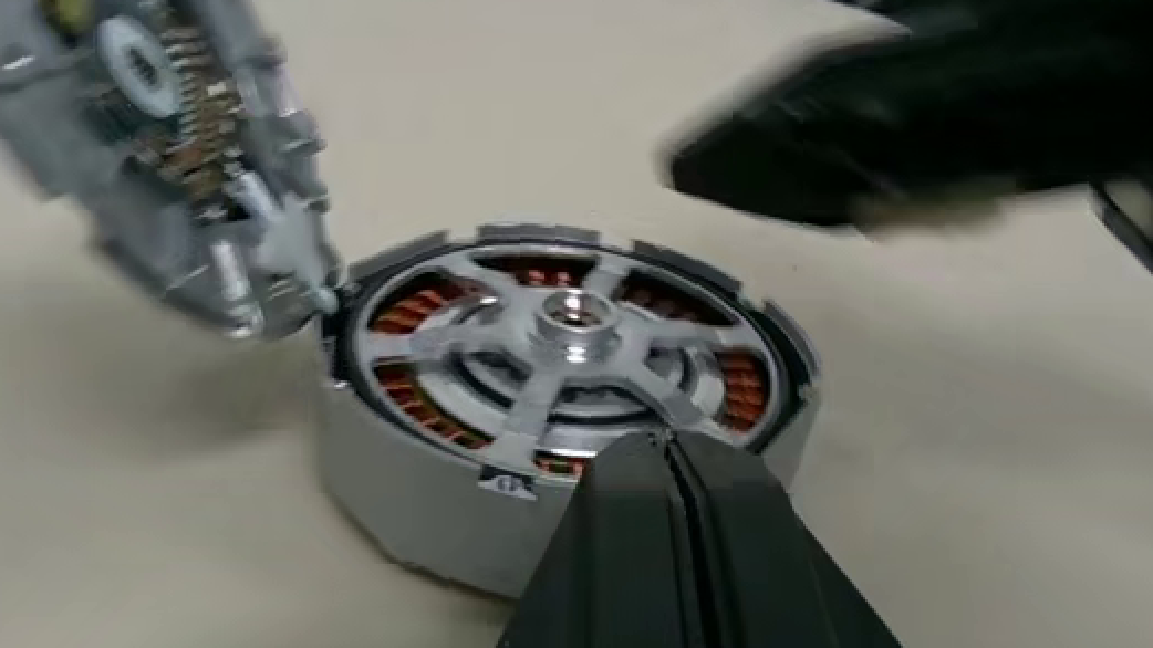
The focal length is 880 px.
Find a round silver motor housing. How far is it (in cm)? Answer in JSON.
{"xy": [558, 412], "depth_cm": 14.9}
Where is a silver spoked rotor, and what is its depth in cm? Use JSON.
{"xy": [574, 330], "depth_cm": 16.1}
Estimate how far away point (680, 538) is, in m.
0.072
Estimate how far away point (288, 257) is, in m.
0.150
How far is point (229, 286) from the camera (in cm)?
13.1
